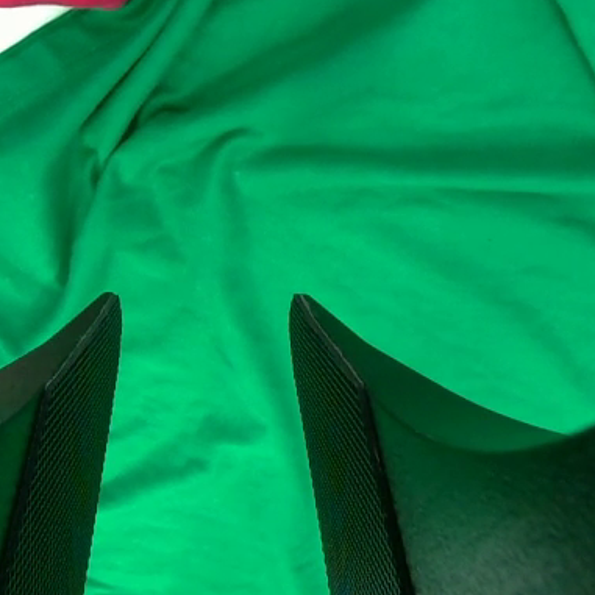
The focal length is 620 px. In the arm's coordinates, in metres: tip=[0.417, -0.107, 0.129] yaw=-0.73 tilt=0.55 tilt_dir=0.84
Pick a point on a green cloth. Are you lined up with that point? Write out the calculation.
Green cloth: at (400, 91)
Where the gripper would land: (205, 191)
Offset right in the picture ~ 0.077 m
Offset up in the picture ~ 0.042 m
Picture right, in the arm's axes = (cos(yaw), sin(yaw)) = (cos(-0.73), sin(-0.73)) = (0.745, -0.667)
Picture up, in the arm's axes = (-sin(yaw), cos(yaw)) = (0.667, 0.745)
Move = offset right * picture right + offset up * picture up = 0.077 * (0.745, -0.667) + 0.042 * (0.667, 0.745) = (0.085, -0.020) m
Goal = tip + move = (0.417, -0.107) + (0.085, -0.020) = (0.502, -0.127) m
Distance to move = sqrt(0.085**2 + (-0.020)**2) = 0.087 m
Lined up (within 0.02 m)? 0.087 >= 0.02, so no
